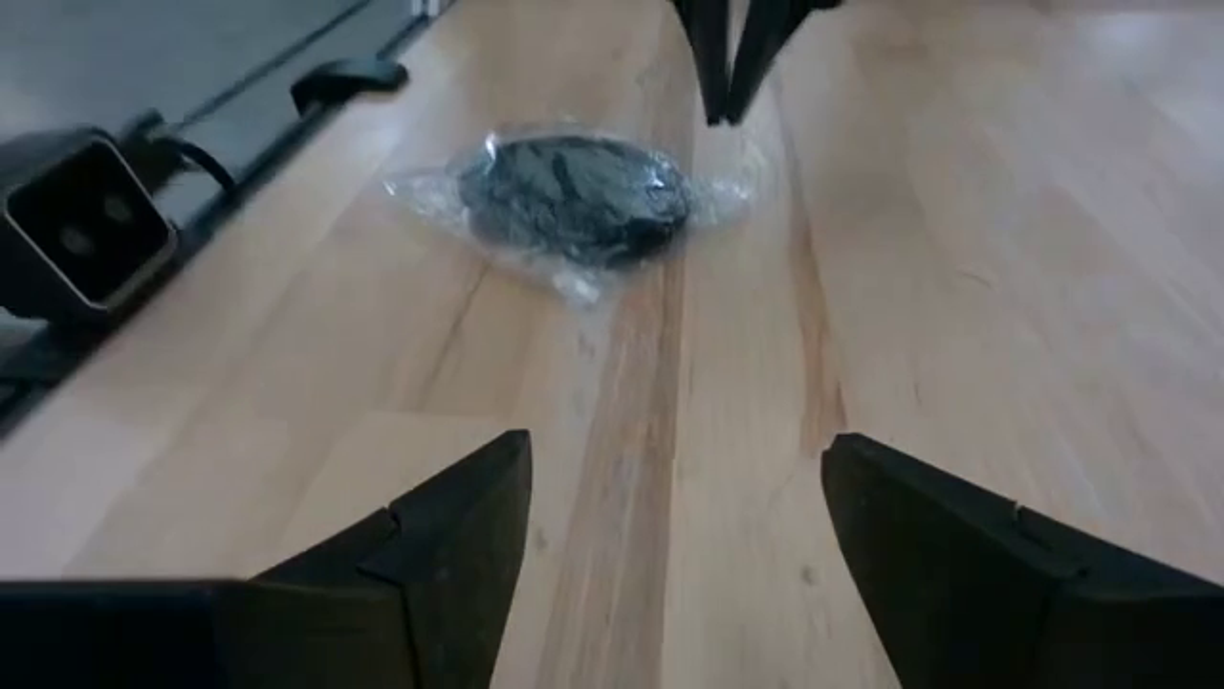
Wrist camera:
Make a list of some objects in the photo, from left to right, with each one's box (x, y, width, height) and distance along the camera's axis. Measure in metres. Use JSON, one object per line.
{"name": "black camera", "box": [0, 128, 178, 195], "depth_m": 0.187}
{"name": "black plastic clamp", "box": [291, 59, 118, 56], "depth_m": 0.336}
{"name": "black item in plastic bag", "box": [459, 136, 231, 134], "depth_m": 0.244}

